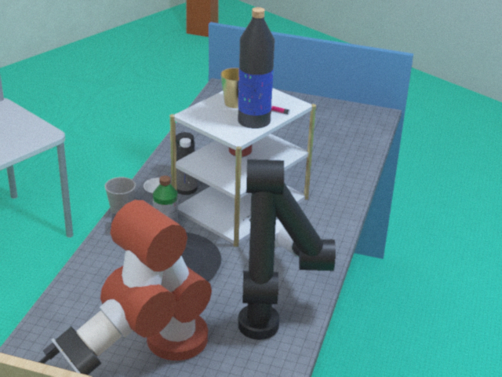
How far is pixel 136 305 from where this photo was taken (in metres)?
1.777

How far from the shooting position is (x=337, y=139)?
2869mm

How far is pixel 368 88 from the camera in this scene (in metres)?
3.043

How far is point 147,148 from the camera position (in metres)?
4.045

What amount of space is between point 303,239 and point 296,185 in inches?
24.60

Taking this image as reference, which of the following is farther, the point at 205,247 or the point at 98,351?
the point at 205,247

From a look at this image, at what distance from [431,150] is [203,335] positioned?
234.2 centimetres

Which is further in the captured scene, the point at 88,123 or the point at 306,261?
the point at 88,123

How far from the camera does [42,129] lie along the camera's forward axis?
3.251m

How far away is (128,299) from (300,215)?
0.444m

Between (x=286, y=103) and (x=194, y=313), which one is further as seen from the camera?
(x=286, y=103)

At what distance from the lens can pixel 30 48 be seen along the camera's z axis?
4.776 metres

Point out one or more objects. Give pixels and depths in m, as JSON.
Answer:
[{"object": "bottle", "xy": [166, 199], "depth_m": 2.357}]

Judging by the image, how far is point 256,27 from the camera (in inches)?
84.83

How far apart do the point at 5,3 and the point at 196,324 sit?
9.896 ft

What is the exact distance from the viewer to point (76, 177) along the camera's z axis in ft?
12.532

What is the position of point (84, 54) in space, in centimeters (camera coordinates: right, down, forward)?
(-92.2, -74.0, 484.9)

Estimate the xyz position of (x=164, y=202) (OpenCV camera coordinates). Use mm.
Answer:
(-233, 37, 2360)
